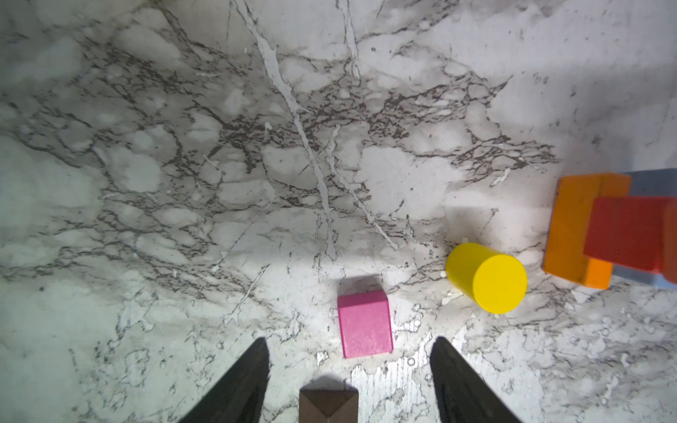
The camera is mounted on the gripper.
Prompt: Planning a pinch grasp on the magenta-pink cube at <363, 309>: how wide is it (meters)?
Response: 0.029

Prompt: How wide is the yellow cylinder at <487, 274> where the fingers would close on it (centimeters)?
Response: 2.7

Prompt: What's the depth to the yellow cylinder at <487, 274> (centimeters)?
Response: 12.3

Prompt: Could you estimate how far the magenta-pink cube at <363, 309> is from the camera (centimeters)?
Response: 13.7

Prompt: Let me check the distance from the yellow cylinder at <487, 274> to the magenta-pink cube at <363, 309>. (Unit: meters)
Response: 0.069

